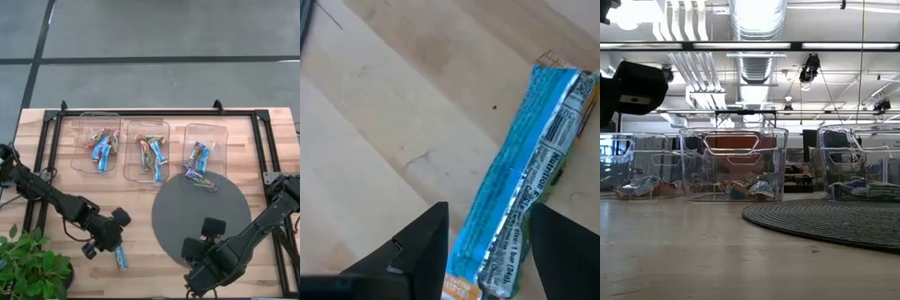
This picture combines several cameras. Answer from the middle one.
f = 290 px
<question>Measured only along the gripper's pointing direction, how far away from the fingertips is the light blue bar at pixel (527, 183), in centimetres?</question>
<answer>1.8 cm.</answer>
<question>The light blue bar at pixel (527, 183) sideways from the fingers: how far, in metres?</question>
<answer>0.018 m right.</answer>
